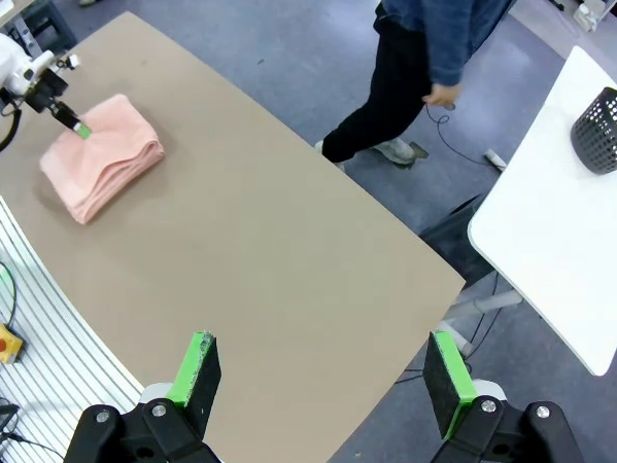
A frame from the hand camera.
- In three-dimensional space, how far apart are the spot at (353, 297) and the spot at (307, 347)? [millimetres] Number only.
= 132
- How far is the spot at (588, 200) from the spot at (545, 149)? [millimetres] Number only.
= 204
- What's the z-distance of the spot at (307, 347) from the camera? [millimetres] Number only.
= 677
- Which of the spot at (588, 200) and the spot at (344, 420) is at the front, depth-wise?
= spot at (344, 420)
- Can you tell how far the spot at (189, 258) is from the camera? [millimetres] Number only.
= 703
